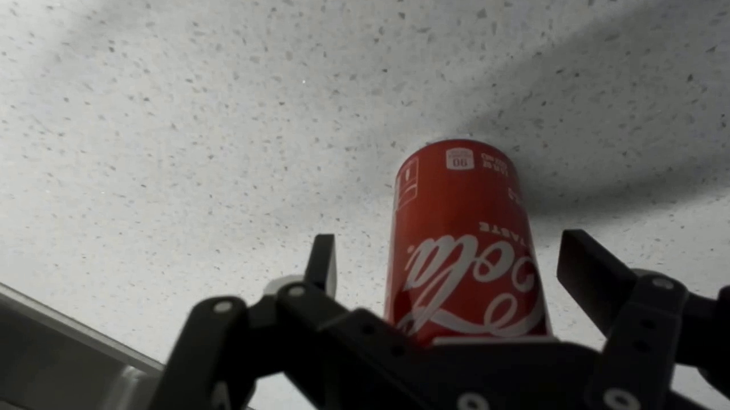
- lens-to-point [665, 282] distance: 113 millimeters
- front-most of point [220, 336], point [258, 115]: Point [220, 336]
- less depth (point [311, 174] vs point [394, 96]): Point [394, 96]
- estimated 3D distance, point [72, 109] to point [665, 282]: 243 millimeters
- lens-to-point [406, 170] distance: 183 millimeters
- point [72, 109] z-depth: 195 millimeters
